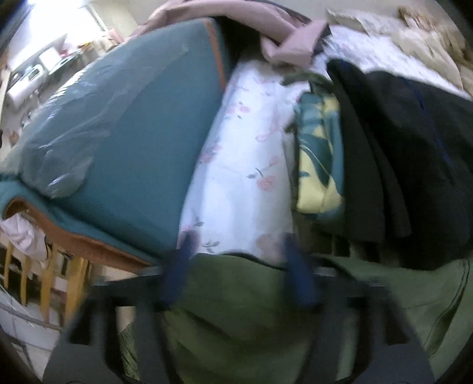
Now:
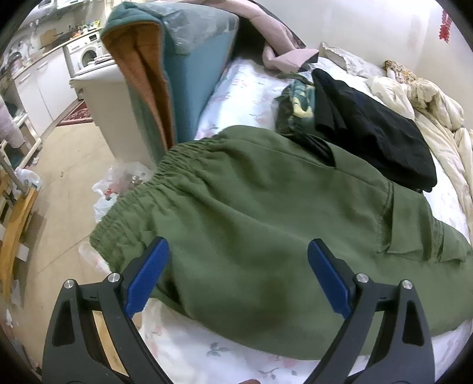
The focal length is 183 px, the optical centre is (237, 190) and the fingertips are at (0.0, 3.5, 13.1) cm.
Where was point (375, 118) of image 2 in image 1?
[452, 139]
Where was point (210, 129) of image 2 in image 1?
[193, 226]
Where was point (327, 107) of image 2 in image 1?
[368, 161]
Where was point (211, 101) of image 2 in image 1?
[198, 163]
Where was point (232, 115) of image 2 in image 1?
[222, 190]
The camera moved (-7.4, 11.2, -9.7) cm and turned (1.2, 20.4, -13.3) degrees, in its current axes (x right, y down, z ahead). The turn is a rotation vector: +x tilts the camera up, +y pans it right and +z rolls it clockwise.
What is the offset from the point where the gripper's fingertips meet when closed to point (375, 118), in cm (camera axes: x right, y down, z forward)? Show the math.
Match in image 1: (452, 139)
Lens distortion: too large to triangulate
Estimated depth ≈ 19.7 cm
Right of the camera ≈ 20.5 cm
Down from the camera ≈ -10.7 cm
From the fingertips = (right, down, depth) − fingertips = (20.5, -10.7, 19.7) − (0.0, 3.5, 13.1) = (20.5, -14.2, 6.6) cm
Would the fingertips close on that exact spot? no
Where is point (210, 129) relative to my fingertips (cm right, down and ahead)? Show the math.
Match in image 1: (193, 226)
Lens distortion: small
Without the rotation = (193, 226) rotated by (-1.2, -20.4, 13.3) degrees = (104, 215)
Parallax in x = 104 − 210 = -106 px
Pixels from centre = 104 − 237 = -133 px
Depth = (focal length × move right − pixels from centre × move ahead) ÷ parallax = (183 × (-7.4) − (-133) × (-9.7)) ÷ (-106) = (-1354.2 − 1290.1) ÷ (-106) = -2644.3 ÷ (-106) = 24.9 cm
Right of the camera ≈ -3.8 cm
Down from the camera ≈ -8.7 cm
From the fingertips = (right, down, depth) − fingertips = (-3.8, -8.7, 24.9) − (0.0, 3.5, 13.1) = (-3.8, -12.2, 11.8) cm
Would the fingertips close on that exact spot? no
